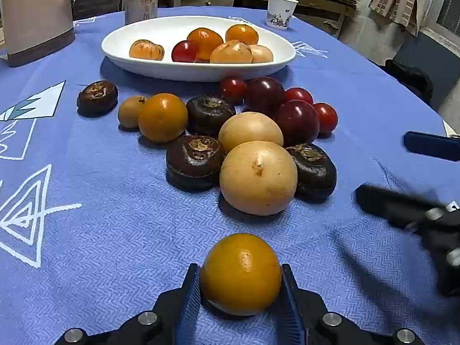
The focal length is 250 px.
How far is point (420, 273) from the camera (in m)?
0.144
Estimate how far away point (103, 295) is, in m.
0.111
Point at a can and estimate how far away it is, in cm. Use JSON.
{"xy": [141, 1], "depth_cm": 32.1}
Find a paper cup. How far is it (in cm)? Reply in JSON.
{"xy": [280, 7], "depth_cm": 44.3}
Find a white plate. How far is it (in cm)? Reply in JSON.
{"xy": [166, 31], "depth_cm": 33.0}
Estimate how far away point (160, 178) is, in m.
0.163
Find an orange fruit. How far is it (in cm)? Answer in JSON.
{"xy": [239, 275], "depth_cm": 9.7}
